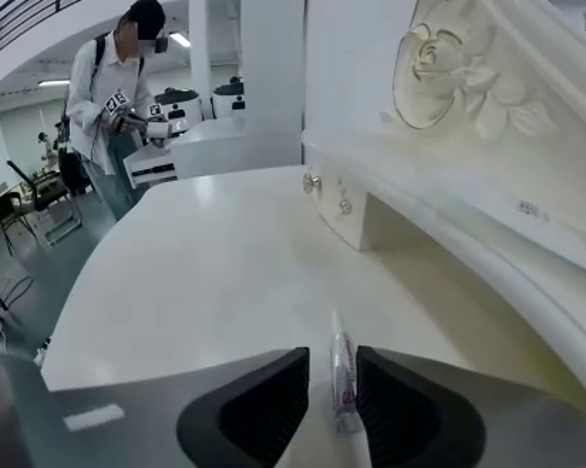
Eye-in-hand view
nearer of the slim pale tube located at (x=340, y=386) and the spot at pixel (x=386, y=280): The slim pale tube located at (x=340, y=386)
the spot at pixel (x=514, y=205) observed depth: 7.3 cm
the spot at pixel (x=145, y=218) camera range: 29.5 cm
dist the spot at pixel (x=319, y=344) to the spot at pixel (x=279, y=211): 18.7 cm
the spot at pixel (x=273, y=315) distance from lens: 15.1 cm
